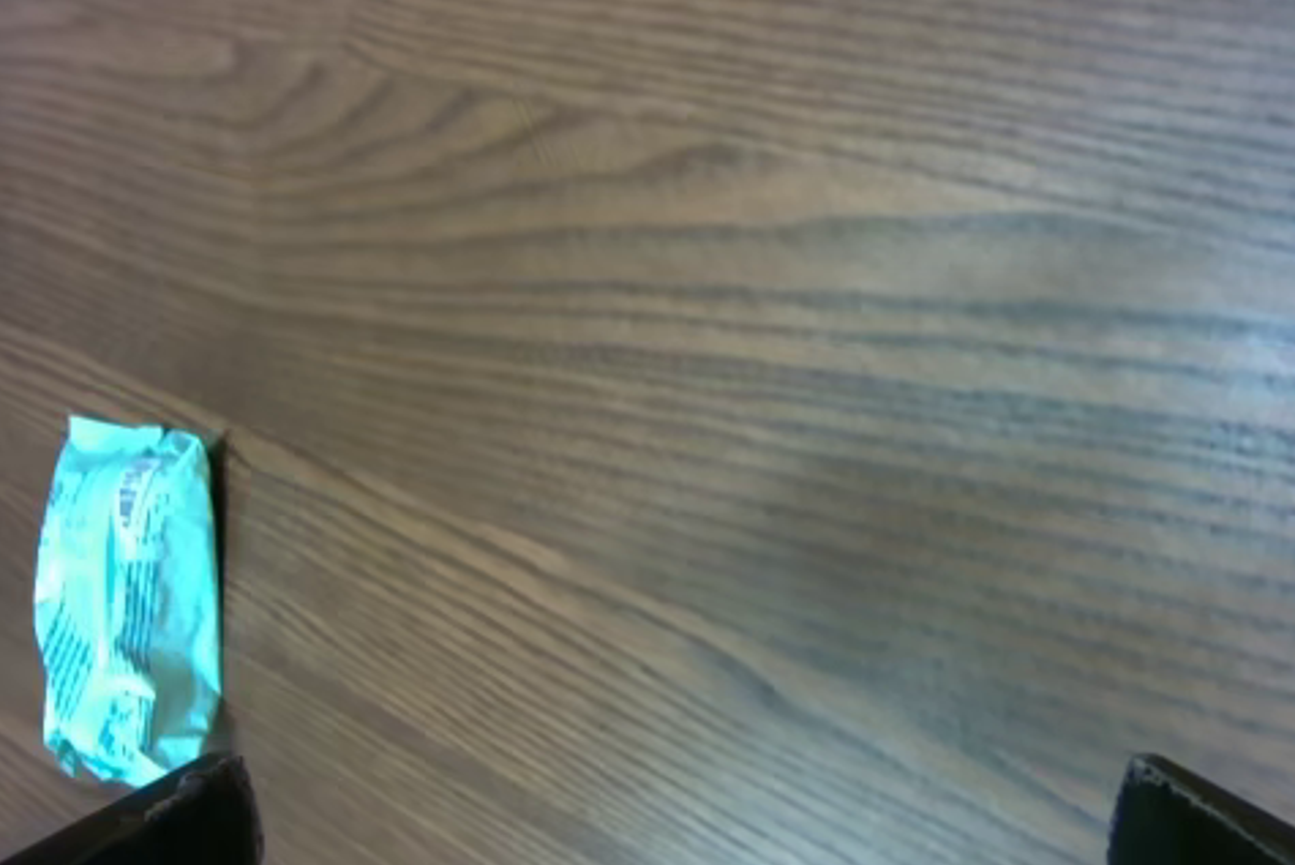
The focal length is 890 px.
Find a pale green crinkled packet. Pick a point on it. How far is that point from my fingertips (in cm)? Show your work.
Where the fingertips would meet: at (677, 804), depth ≈ 9.5 cm
Pale green crinkled packet: at (126, 593), depth ≈ 29.2 cm
Ahead = object depth - fingertip depth = 29.2 - 9.5 = 19.7 cm
Right of the fingertips ≈ -18.3 cm
Down from the fingertips ≈ 0.3 cm
Straight-line distance = √(ahead² + right² + down²) = √(19.7² + (-18.3)² + 0.3²) = 26.9 cm
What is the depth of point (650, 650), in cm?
24.2
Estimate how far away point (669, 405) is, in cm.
23.4
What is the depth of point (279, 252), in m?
0.288
